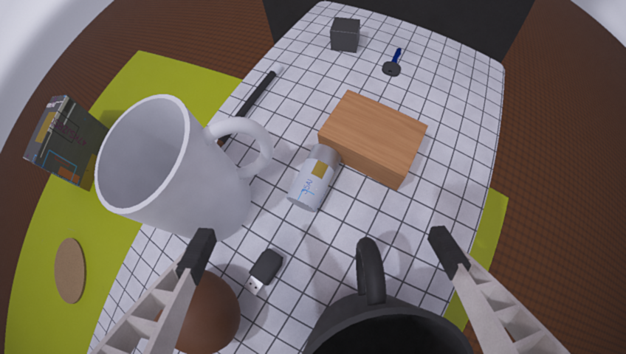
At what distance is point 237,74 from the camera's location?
1278 mm

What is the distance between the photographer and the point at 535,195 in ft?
2.866

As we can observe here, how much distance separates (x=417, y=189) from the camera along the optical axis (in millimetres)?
206

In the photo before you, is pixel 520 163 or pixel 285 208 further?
pixel 520 163

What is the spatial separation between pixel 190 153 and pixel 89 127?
9.70 inches

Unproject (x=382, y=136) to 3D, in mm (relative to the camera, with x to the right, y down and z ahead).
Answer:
(53, -31, 190)

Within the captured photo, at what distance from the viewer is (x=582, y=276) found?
2.232 feet

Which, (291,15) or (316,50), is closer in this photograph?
(316,50)

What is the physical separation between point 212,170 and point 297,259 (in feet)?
0.319

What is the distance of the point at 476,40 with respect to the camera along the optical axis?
0.376 meters

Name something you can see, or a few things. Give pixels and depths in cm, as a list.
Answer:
- plug (263, 271): 18.5 cm
- key (393, 65): 25.6 cm
- block (373, 138): 19.0 cm
- battery (314, 178): 19.2 cm
- ball (209, 317): 13.1 cm
- pencil (253, 98): 24.9 cm

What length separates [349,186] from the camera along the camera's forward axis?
0.213 metres

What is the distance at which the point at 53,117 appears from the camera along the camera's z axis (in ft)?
0.569

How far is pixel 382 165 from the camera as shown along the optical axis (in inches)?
7.17

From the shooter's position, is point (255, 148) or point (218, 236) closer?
point (218, 236)

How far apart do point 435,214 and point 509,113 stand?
1317 mm

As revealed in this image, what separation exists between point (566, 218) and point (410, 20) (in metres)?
1.242

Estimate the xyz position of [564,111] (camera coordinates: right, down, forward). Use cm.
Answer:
(159.5, -41.5, 101.3)
